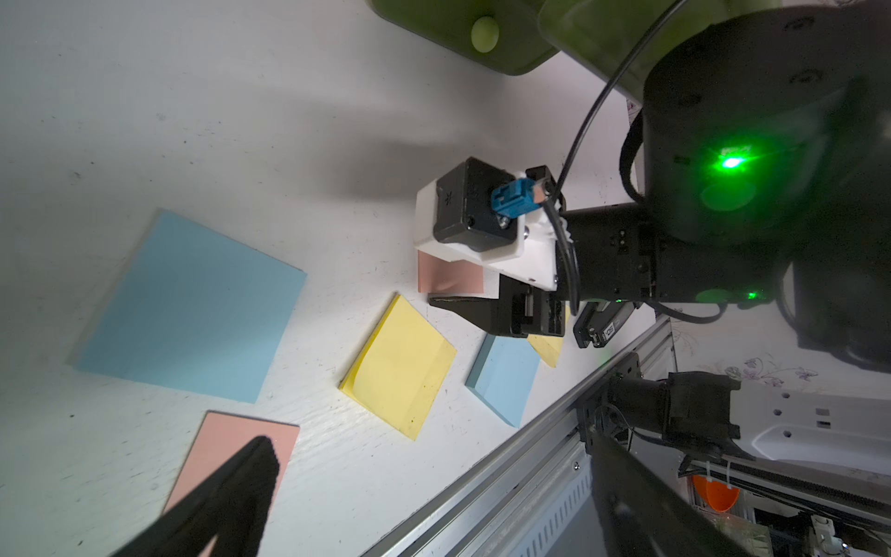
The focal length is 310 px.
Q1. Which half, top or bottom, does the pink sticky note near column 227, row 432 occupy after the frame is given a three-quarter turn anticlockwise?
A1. top

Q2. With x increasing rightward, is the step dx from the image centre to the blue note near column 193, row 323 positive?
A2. no

